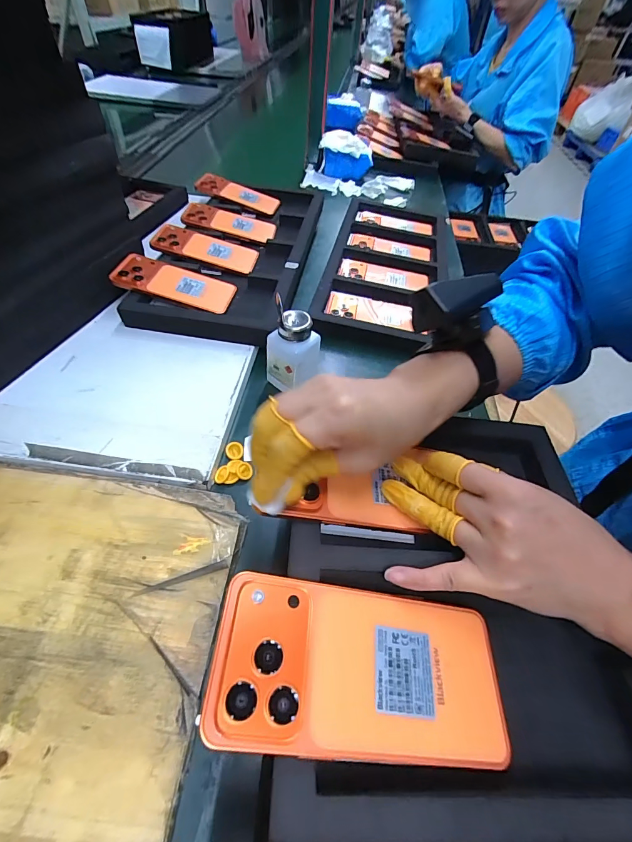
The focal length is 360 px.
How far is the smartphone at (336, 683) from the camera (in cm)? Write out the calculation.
Edge pixels: (200, 706), (509, 737)
Real span across the view: about 16.9 cm
Apparent span = sqrt((509 - 200)^2 + (737 - 706)^2) = 311 px
Depth = focal length * real span / apparent span = 360 * 16.9 / 311 = 19.6 cm
